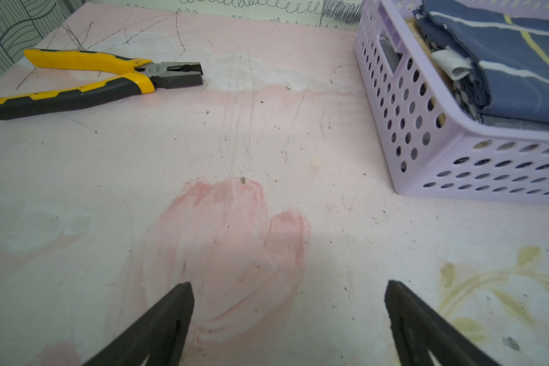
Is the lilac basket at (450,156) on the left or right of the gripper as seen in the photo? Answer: right
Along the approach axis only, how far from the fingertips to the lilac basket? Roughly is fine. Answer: 6 centimeters
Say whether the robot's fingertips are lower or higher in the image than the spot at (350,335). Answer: higher
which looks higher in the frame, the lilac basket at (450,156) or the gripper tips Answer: the lilac basket at (450,156)
